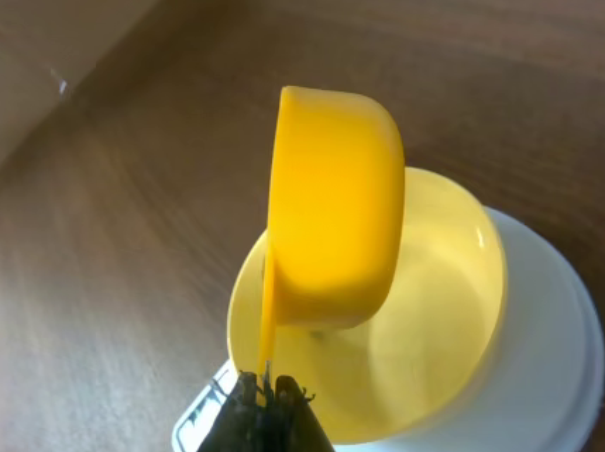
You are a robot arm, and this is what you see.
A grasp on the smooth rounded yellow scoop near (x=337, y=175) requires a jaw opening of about 3.0 cm.
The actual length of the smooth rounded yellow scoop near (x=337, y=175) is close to 6.1 cm.
